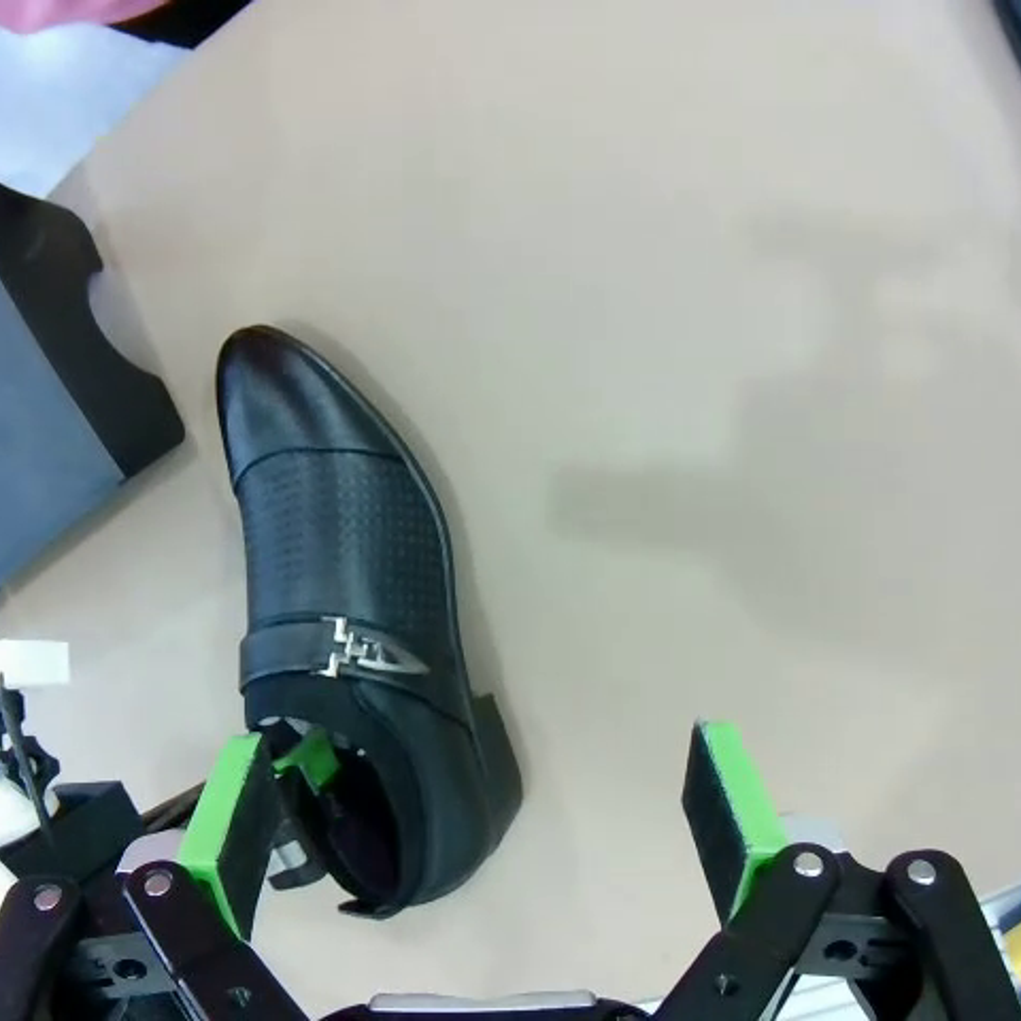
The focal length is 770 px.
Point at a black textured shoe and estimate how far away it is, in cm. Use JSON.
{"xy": [349, 658], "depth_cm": 30.0}
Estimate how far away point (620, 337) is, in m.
0.318
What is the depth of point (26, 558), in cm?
38.9
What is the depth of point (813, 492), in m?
0.302
